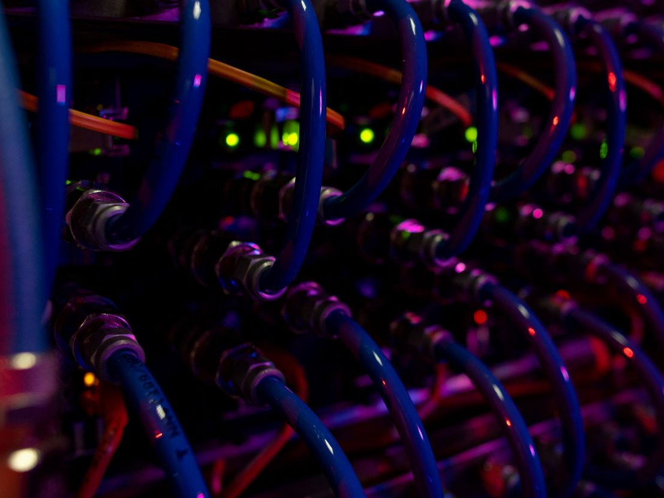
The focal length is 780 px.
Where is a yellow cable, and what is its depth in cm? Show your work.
Pixel: (215, 71)
Opposite edges: (75, 48), (344, 117)
Size in the image = √((344 - 75)² + (117 - 48)²) = 278 px
Real size ≈ 8.4 cm
Distance from the camera = focal length × real size / size in the image = 780 × 8.4 / 278 = 23.6 cm
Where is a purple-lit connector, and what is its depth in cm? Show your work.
Pixel: (93, 333)
Opposite edges: (62, 305), (144, 360)
Size in the image = √((144 - 62)² + (360 - 305)²) = 99 px
Real size ≈ 2.7 cm
Distance from the camera = focal length × real size / size in the image = 780 × 2.7 / 99 = 21.3 cm
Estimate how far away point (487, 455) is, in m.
0.318
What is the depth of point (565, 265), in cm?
33.3
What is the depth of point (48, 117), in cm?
17.1
